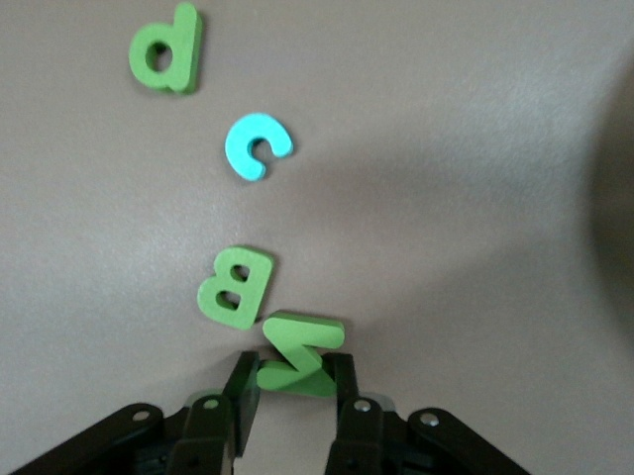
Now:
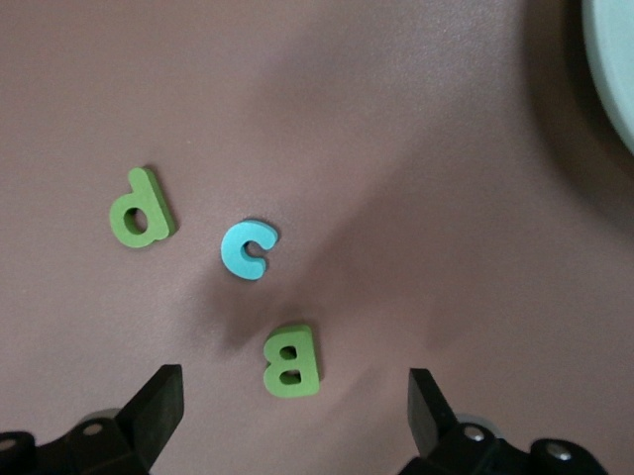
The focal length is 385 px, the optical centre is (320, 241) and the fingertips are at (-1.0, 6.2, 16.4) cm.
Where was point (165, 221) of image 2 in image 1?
[189, 74]
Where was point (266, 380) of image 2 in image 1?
[201, 291]
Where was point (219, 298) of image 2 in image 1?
[200, 183]
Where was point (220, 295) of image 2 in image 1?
[203, 180]
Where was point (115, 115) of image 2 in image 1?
out of view
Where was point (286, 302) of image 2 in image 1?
[266, 220]
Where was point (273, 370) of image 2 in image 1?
[214, 284]
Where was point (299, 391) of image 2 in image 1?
[229, 319]
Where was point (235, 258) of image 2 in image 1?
[238, 148]
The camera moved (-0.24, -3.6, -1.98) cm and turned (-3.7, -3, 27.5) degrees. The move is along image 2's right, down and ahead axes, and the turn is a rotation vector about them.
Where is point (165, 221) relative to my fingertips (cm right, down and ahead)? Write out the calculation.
Same point in image 1: (189, 74)
Lens distortion: small
With the camera's turn undone = (189, 74) rotated by (3.7, 3, -27.5) degrees = (140, 124)
Shift in y = 124 - 221 = -97 px
Pixels from centre = 124 - 241 = -117 px
Depth = (focal length * move down - pixels from centre * move ahead) / shift = (385 * (-3.6) - (-117) * (-1.98)) / (-97) = (-1386 - 231.66) / (-97) = -1617.66 / (-97) = 16.7 cm
Right of the camera = (x - centre x) * depth / focal length = (165 - 320) * 16.7 / 385 = -6.7 cm
Down from the camera = (y - centre y) * depth / focal length = (221 - 241) * 16.7 / 385 = -0.9 cm
Offset = (right, down, depth) - fingertips = (-6.7, -0.9, 16.7) - (-1.0, 6.2, 16.4) = (-5.7, -7.1, 0.3) cm
Between the fingers? no
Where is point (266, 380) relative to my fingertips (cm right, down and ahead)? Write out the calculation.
Same point in image 1: (201, 291)
Lens distortion: small
With the camera's turn undone = (201, 291) rotated by (3.7, 3, -27.5) degrees = (253, 310)
Shift in y = 310 - 380 = -70 px
Pixels from centre = 310 - 241 = 69 px
Depth = (focal length * move down - pixels from centre * move ahead) / shift = (385 * (-3.6) - 69 * (-1.98)) / (-70) = (-1386 - (-136.62)) / (-70) = -1249.38 / (-70) = 17.8 cm
Right of the camera = (x - centre x) * depth / focal length = (266 - 320) * 17.8 / 385 = -2.5 cm
Down from the camera = (y - centre y) * depth / focal length = (380 - 241) * 17.8 / 385 = 6.4 cm
Offset = (right, down, depth) - fingertips = (-2.5, 6.4, 17.8) - (-1.0, 6.2, 16.4) = (-1.5, 0.2, 1.4) cm
Between the fingers? maybe
